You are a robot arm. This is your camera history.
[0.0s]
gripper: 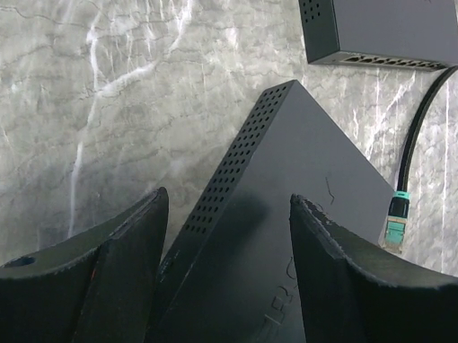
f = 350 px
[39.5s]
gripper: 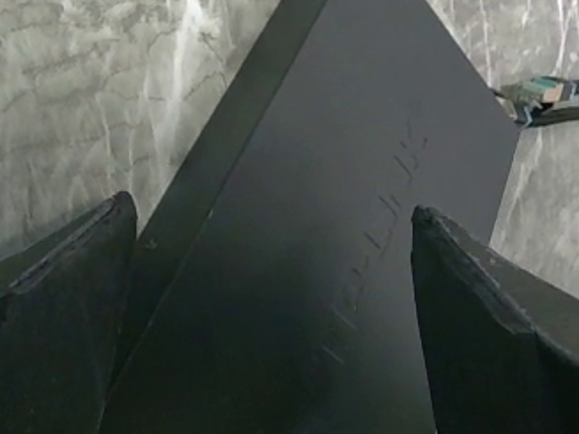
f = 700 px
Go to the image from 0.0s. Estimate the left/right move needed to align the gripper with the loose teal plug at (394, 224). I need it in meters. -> About 0.103 metres to the right.
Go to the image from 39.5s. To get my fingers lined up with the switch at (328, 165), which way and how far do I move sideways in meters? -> It comes to 0.013 metres to the right.
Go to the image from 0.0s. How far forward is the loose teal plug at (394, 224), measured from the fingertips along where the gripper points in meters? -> 0.030 metres more.
